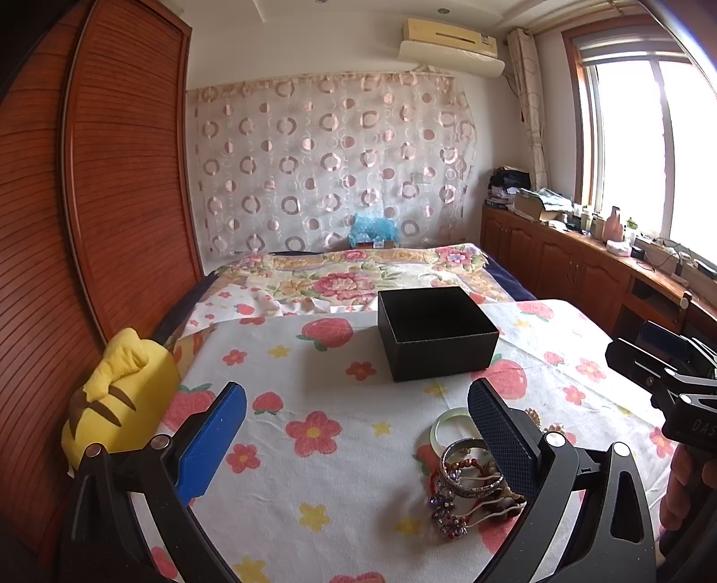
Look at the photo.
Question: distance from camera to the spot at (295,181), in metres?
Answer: 1.924 m

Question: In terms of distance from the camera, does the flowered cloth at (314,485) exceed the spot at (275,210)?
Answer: no

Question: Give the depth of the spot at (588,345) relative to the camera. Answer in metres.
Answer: 0.334 m

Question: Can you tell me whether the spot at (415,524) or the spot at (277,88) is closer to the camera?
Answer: the spot at (415,524)

